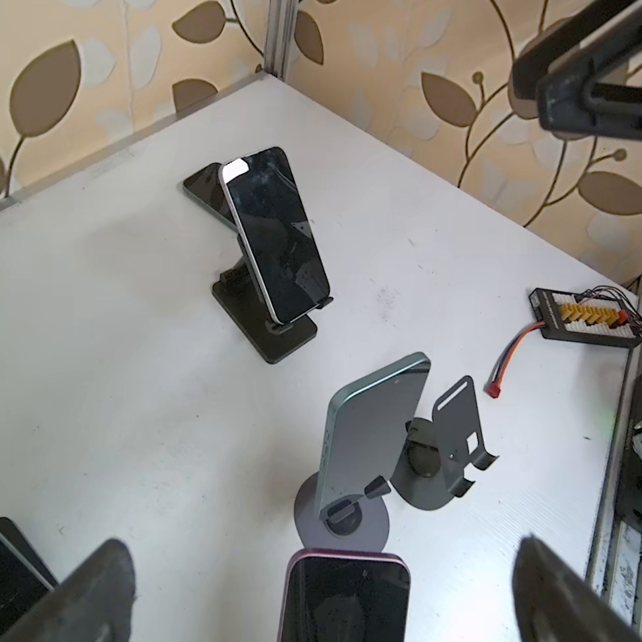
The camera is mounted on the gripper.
Operator: the move, not forward, that aims the claw at the purple-edged phone at 341,630? (in millimetres) No need to be exact. Number only. Positive means right and up.
Robot: (+8, -166)
Operator: How much approach distance remains between the fingertips and the purple-edged phone at 341,630? (in millimetres) No need to be exact. Number only.
Robot: 78
